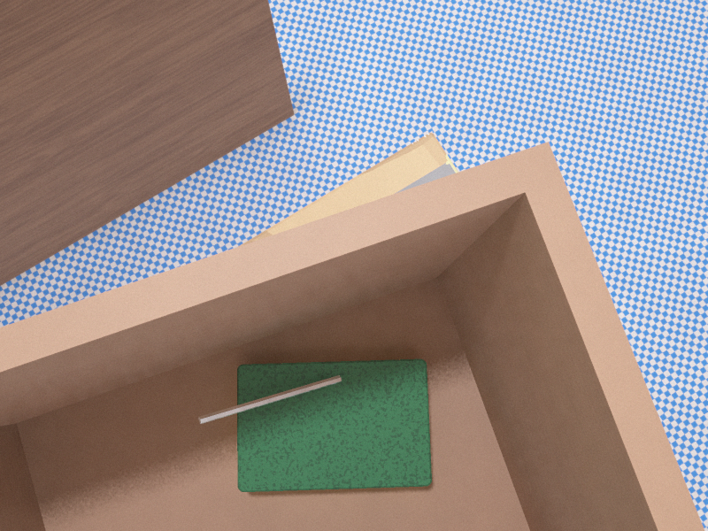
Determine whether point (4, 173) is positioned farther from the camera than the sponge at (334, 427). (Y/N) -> Y.
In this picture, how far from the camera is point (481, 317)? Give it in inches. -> 13.2 inches.
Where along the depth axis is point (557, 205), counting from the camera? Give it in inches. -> 8.3 inches.
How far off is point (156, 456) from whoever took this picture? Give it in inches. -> 16.1 inches.
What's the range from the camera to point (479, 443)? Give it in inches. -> 16.2 inches.
